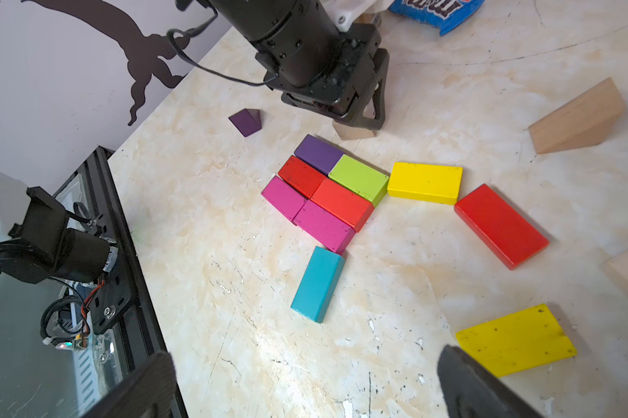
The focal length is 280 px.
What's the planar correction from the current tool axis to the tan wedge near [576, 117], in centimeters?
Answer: 21.1 centimeters right / 5.0 centimeters up.
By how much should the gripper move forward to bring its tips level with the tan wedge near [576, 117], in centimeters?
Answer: ~16.1 centimeters.
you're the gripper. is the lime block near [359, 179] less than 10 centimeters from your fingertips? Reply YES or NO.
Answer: NO.
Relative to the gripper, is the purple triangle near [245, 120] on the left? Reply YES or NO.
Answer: YES.
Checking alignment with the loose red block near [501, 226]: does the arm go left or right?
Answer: Right.
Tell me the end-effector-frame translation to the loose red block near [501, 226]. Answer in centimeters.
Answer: 15.2 centimeters right / 2.1 centimeters down / 12.6 centimeters forward.
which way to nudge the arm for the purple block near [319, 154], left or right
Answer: Right.
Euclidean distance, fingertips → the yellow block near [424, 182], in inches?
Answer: ~8.2 inches.
